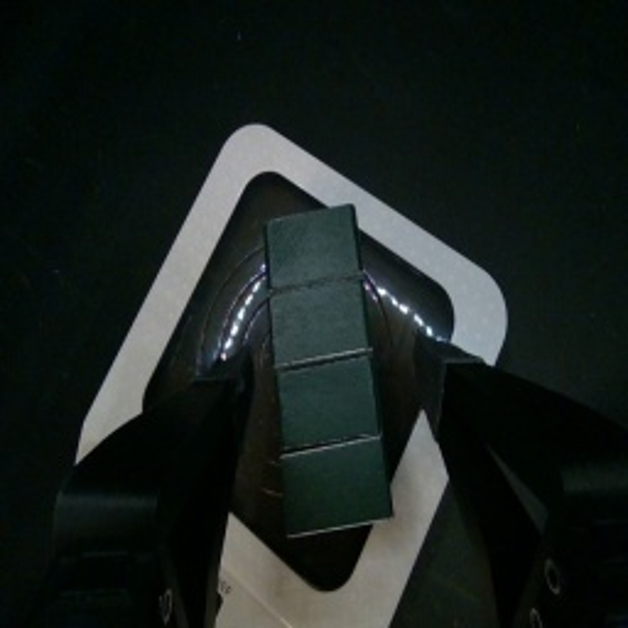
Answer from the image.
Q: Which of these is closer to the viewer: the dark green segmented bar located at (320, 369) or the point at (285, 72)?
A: The dark green segmented bar located at (320, 369).
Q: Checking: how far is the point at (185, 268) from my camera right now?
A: 19.6 cm.
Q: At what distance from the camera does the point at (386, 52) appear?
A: 22.9 cm.
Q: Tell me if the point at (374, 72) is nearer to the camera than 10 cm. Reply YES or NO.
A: NO.
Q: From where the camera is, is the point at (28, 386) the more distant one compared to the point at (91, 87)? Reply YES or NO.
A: NO.
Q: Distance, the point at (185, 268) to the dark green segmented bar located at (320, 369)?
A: 9.5 cm.
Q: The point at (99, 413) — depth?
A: 18.7 cm.
